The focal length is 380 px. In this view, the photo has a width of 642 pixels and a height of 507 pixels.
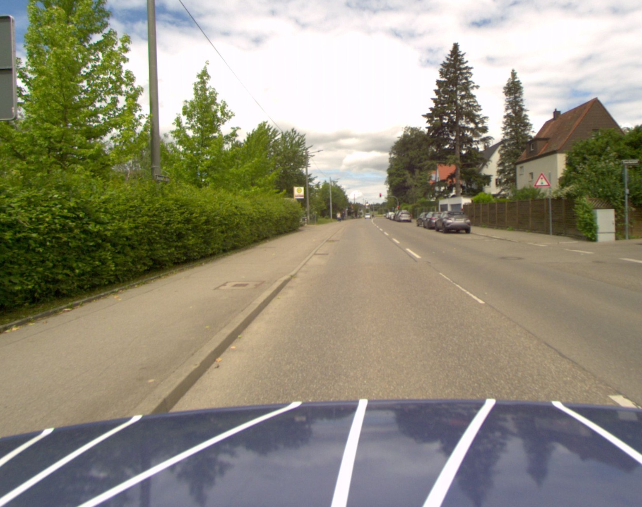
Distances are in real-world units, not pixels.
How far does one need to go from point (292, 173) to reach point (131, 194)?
118 ft

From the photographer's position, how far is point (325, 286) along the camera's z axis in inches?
339

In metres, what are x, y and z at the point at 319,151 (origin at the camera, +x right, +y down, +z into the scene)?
(0.10, -12.31, 44.68)

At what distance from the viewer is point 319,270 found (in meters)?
11.0

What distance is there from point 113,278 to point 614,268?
41.3 ft

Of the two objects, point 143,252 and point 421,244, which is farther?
point 421,244

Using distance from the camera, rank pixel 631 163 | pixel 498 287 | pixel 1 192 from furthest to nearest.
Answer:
pixel 631 163 → pixel 498 287 → pixel 1 192

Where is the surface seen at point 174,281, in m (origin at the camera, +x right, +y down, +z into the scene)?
(-3.41, 0.61, 9.62)

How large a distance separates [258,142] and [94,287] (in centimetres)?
1956

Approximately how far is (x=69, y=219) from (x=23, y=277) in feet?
4.10

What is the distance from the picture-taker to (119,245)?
8.31 meters

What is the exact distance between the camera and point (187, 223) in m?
10.9

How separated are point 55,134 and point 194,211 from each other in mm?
3597

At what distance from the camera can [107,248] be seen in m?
7.83

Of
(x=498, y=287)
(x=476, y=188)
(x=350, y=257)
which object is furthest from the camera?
(x=476, y=188)

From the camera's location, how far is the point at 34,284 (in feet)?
20.9

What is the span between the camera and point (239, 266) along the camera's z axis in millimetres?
11672

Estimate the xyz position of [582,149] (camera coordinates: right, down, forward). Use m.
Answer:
(12.31, -4.83, 15.95)

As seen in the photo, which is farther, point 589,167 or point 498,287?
point 589,167

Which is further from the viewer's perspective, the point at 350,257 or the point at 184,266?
the point at 350,257

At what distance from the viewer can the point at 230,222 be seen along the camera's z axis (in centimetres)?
1418

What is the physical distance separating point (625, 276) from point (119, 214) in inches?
462

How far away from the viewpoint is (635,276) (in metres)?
8.69
